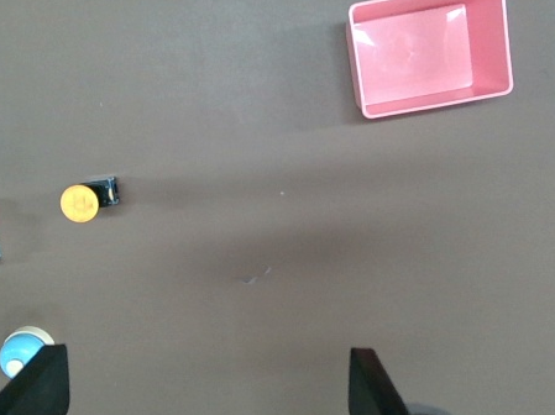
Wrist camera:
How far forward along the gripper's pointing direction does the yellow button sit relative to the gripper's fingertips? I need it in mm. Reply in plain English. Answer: Roughly 327mm.
